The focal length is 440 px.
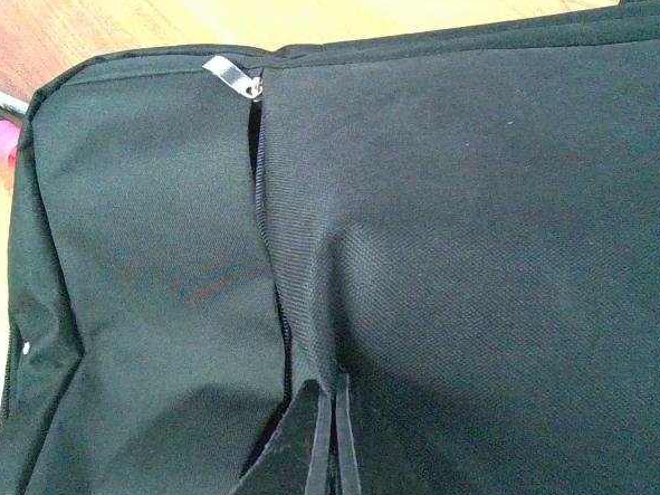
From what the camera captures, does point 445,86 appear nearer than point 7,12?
Yes

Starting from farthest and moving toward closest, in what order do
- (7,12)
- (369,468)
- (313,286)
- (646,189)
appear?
(7,12) → (646,189) → (313,286) → (369,468)

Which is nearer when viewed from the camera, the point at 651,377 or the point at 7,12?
the point at 651,377

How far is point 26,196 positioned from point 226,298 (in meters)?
0.104

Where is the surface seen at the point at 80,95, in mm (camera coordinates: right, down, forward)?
(-107, -65, 185)

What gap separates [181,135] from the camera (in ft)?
0.555

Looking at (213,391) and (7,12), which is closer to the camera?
(213,391)

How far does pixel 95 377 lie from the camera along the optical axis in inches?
7.55

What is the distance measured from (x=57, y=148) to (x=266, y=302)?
0.369ft

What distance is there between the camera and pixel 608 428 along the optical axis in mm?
108

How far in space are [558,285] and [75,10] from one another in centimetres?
42.6

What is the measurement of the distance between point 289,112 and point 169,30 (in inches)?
10.23

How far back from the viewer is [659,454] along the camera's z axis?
0.109m

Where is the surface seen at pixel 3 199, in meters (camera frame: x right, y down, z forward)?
(-0.230, -0.034, 0.303)

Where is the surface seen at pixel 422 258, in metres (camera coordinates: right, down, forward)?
(0.021, 0.003, 0.101)

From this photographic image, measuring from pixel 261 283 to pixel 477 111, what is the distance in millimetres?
96

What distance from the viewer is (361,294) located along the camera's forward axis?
0.098 m

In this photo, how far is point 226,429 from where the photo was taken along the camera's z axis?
0.548 feet

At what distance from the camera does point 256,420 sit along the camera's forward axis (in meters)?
0.165

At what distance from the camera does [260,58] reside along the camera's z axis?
0.172 m

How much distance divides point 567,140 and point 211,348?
0.484 ft

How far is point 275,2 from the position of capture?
0.334m

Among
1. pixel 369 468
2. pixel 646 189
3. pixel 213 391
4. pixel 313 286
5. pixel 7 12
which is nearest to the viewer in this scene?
pixel 369 468
